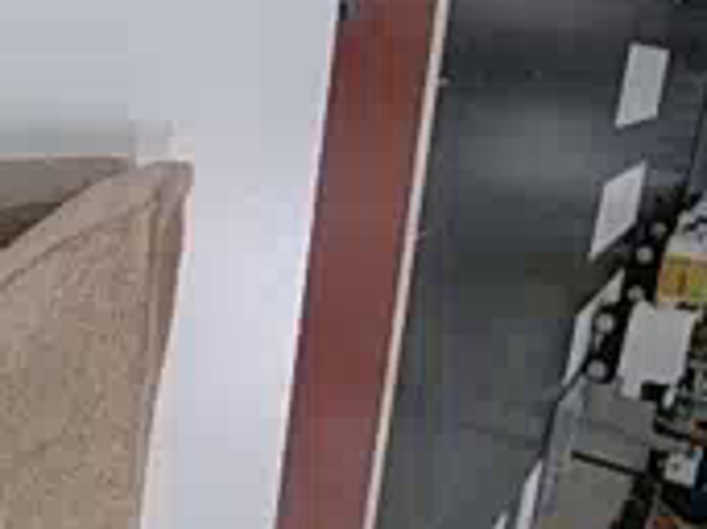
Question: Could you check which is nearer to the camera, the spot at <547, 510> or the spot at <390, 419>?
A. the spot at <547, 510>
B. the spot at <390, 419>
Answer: B. the spot at <390, 419>

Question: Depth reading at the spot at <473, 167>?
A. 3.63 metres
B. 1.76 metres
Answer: A. 3.63 metres

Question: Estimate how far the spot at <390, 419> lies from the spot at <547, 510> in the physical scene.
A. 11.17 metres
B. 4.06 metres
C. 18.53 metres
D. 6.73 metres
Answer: B. 4.06 metres

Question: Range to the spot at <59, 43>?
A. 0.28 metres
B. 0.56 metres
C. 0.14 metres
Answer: A. 0.28 metres

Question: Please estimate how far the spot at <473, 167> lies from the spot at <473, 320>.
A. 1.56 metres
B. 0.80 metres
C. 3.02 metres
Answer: B. 0.80 metres

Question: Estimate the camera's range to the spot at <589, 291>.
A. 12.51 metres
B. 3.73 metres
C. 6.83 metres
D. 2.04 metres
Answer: C. 6.83 metres

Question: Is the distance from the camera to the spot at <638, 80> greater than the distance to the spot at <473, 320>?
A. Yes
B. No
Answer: A. Yes

